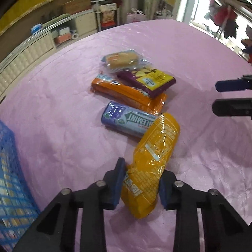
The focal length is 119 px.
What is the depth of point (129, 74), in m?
0.16
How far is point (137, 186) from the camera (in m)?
0.09
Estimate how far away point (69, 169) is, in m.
0.12
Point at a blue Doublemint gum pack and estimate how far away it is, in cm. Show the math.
Position in the image: (123, 118)
Edge pixels: (124, 133), (132, 107)
Apparent span = √((132 - 124)² + (133 - 107)²) = 27 px
True span ≈ 3.0 cm
Depth = focal length · true span / apparent span = 119 · 3.0 / 27 = 13.2 cm
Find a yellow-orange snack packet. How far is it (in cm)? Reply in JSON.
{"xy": [152, 155], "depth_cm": 9.9}
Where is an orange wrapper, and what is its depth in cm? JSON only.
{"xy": [125, 93], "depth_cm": 14.4}
